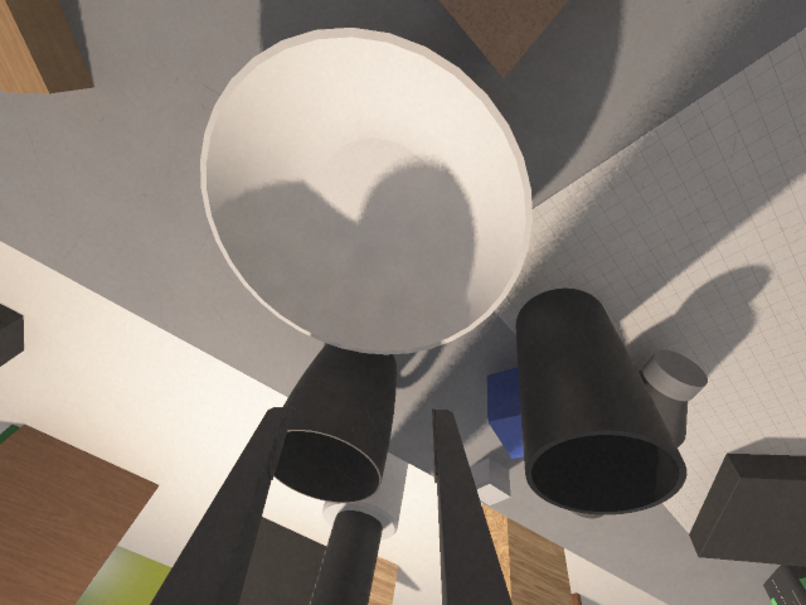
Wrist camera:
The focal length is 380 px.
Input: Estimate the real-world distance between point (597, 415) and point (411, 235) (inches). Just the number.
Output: 5.5
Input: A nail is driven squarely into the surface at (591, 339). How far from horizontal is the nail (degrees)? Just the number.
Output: 2
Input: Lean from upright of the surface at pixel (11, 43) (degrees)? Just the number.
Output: 90
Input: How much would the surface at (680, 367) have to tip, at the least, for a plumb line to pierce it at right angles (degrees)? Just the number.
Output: 90
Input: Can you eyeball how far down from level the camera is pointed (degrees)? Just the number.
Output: 54
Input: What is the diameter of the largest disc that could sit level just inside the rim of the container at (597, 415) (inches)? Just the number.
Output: 2.3
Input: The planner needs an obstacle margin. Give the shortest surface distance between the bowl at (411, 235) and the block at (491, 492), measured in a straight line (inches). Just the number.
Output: 7.1
